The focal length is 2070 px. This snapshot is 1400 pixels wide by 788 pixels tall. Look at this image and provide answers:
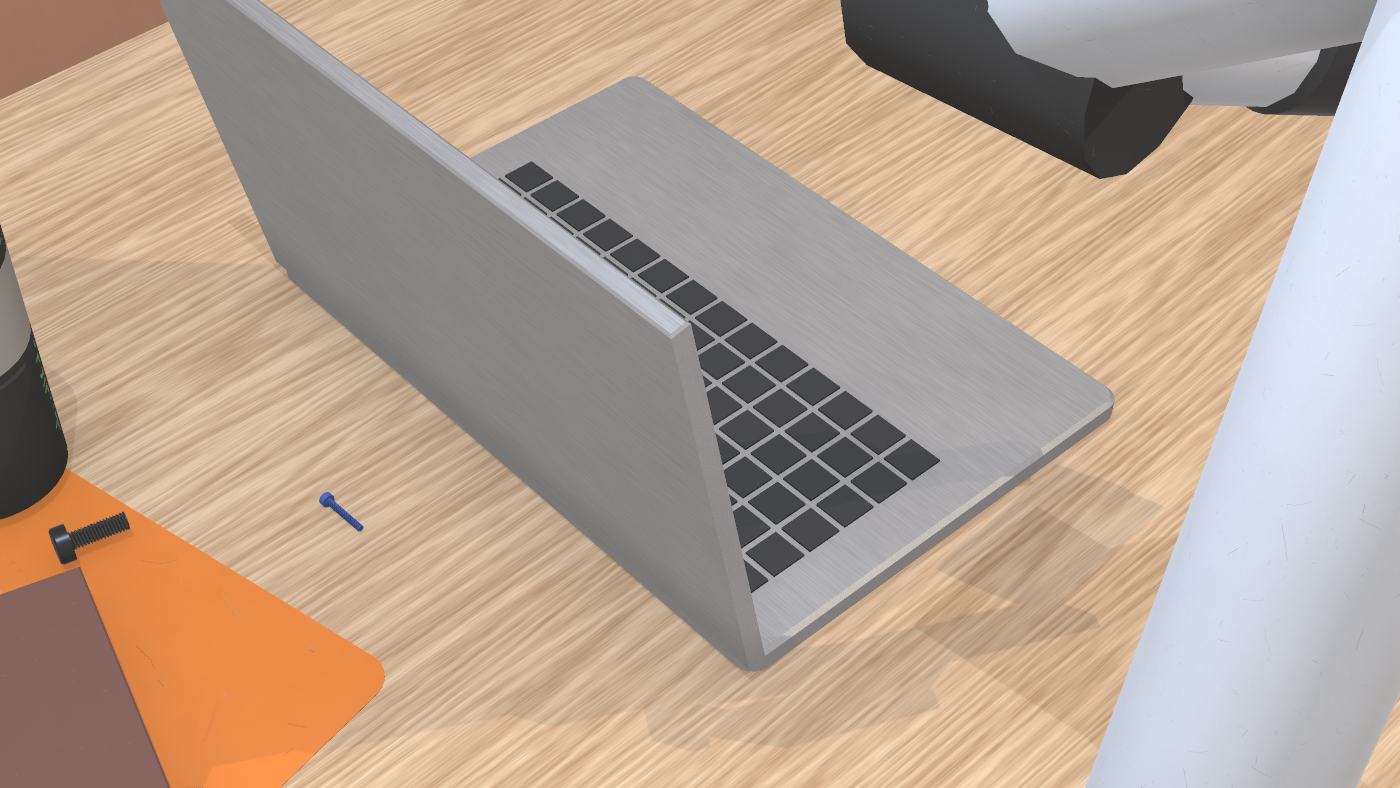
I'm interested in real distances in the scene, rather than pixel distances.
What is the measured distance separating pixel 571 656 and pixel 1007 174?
35.2 centimetres

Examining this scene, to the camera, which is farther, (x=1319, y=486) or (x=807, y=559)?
(x=807, y=559)

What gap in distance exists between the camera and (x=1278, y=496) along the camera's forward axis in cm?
38.4

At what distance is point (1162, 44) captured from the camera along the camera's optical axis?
0.440 meters

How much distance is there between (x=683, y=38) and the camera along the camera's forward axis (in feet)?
3.505

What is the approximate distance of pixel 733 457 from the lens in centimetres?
83.4

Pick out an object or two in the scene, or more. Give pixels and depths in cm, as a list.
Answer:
- laptop (608,377): 67.8 cm

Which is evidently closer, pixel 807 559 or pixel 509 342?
pixel 509 342

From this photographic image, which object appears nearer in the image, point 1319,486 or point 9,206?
point 1319,486

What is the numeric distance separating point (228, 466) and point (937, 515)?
0.289 m

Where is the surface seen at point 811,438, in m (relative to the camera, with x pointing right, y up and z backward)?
(0.045, -0.018, -0.841)

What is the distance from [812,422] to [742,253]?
0.366 ft

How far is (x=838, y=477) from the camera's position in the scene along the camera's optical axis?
2.713 ft

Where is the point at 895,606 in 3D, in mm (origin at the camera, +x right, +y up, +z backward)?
(75, -82, -794)

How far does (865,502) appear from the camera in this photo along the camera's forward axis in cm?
81.6

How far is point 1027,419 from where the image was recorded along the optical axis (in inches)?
33.49

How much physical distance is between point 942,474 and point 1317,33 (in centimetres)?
44.2

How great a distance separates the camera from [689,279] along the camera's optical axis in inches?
35.96
